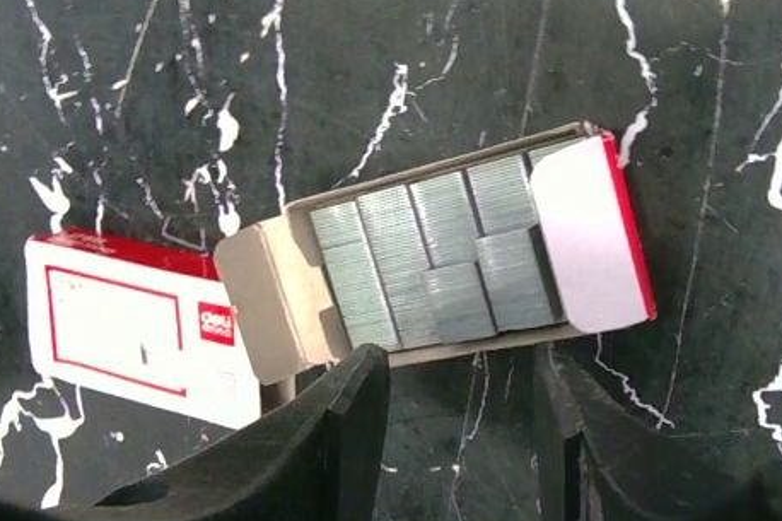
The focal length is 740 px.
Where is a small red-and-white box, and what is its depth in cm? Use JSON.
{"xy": [128, 308], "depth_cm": 17.5}
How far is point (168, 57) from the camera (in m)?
0.171
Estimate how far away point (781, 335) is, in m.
0.142
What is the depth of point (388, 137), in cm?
15.8
